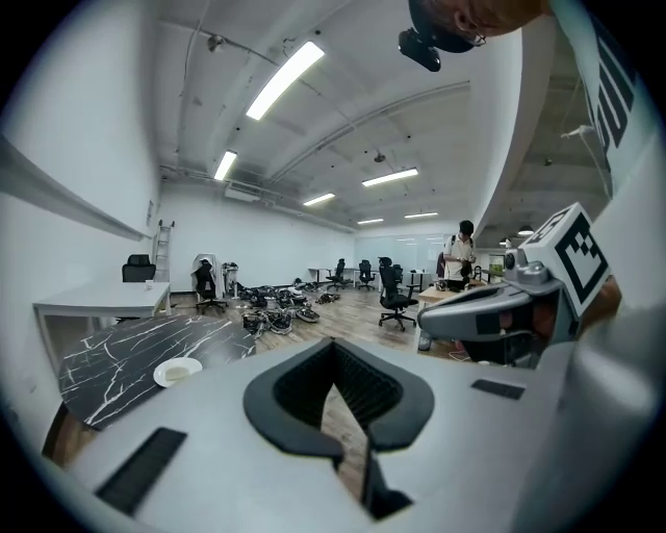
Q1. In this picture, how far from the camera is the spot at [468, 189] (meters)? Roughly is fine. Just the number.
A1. 3.99

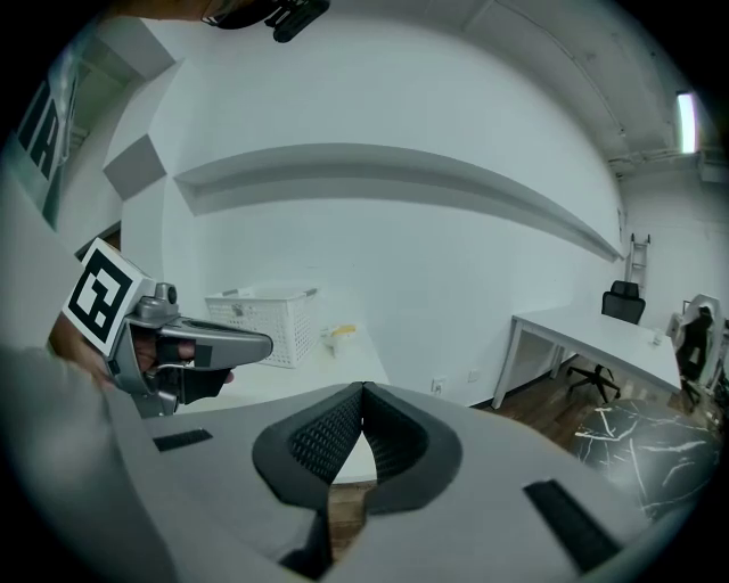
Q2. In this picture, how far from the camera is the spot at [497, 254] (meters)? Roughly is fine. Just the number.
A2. 0.80

